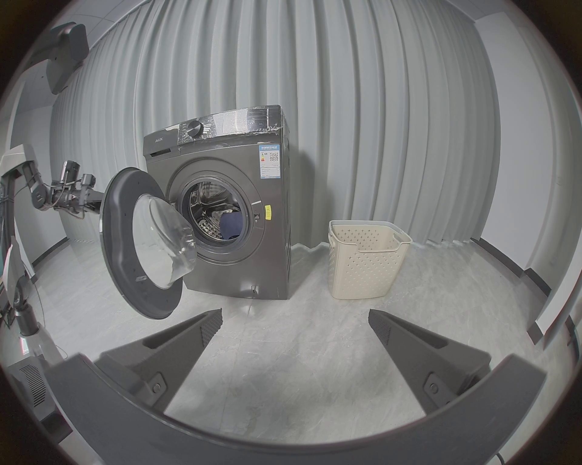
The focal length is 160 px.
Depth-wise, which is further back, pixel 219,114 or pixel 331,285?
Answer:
pixel 331,285
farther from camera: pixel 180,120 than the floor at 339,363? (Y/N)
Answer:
Y
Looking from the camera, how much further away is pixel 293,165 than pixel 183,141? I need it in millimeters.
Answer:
roughly 555 mm
